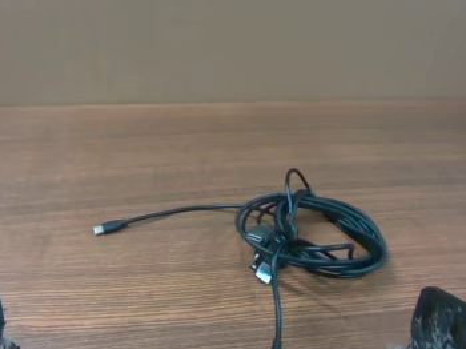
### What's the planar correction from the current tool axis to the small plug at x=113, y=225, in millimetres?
89 millimetres left, then 154 millimetres down

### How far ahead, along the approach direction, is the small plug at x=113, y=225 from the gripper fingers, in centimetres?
24.3 centimetres

